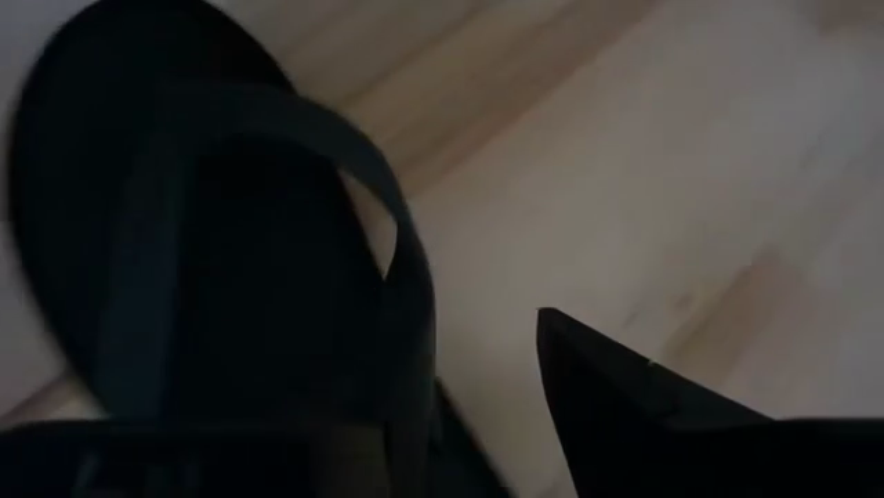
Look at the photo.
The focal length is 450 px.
For alignment with the strap, the direction of travel is left.
